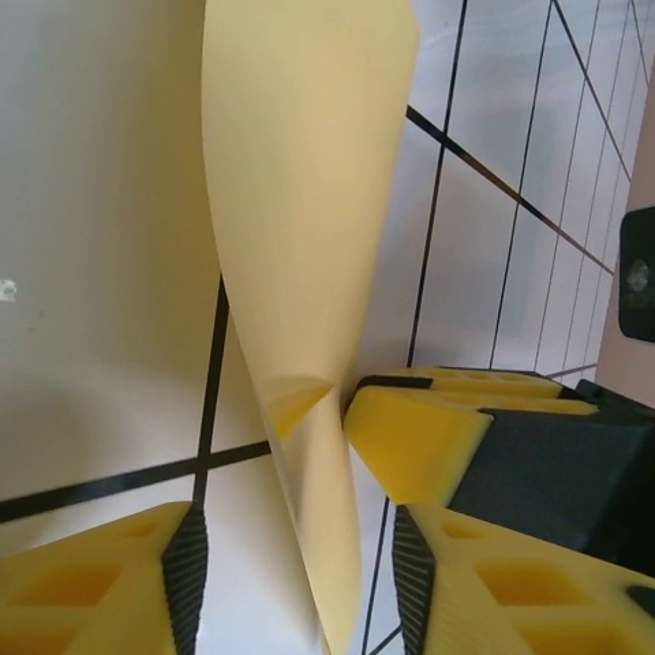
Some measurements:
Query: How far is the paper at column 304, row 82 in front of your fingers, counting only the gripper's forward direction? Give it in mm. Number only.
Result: 69
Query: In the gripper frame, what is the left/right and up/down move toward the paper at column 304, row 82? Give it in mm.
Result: right by 1, then up by 68
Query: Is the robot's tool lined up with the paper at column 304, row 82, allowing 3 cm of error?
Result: No.
